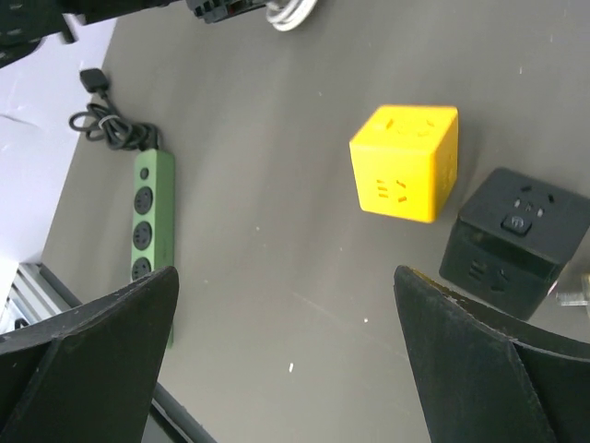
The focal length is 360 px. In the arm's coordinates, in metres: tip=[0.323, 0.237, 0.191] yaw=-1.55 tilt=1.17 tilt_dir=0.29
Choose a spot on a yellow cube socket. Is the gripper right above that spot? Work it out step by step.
Yellow cube socket: at (406, 161)
Where the gripper would land: (404, 289)
Offset right in the image: about 0.028 m
Offset up in the image: about 0.077 m
Image right, in the arm's axes = (cos(yaw), sin(yaw)) = (cos(-1.55), sin(-1.55)) = (0.021, -1.000)
Image up, in the arm's axes = (-sin(yaw), cos(yaw)) = (1.000, 0.021)
Move = offset right * image right + offset up * image up = 0.028 * (0.021, -1.000) + 0.077 * (1.000, 0.021) = (0.078, -0.026) m
Target = tip + move = (0.323, 0.237) + (0.078, -0.026) = (0.401, 0.211) m
Length of the move = sqrt(0.078^2 + (-0.026)^2) = 0.082 m
Lined up (within 0.02 m)? 0.082 >= 0.02, so no
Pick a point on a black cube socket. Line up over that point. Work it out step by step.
Black cube socket: at (516, 240)
Where the gripper would land: (404, 289)
Offset right in the image: about 0.083 m
Offset up in the image: about 0.020 m
Image right, in the arm's axes = (cos(yaw), sin(yaw)) = (cos(-1.55), sin(-1.55)) = (0.021, -1.000)
Image up, in the arm's axes = (-sin(yaw), cos(yaw)) = (1.000, 0.021)
Move = offset right * image right + offset up * image up = 0.083 * (0.021, -1.000) + 0.020 * (1.000, 0.021) = (0.022, -0.083) m
Target = tip + move = (0.323, 0.237) + (0.022, -0.083) = (0.345, 0.154) m
Length of the move = sqrt(0.022^2 + (-0.083)^2) = 0.086 m
Lined up to begin with (within 0.02 m)? 0.086 >= 0.02, so no
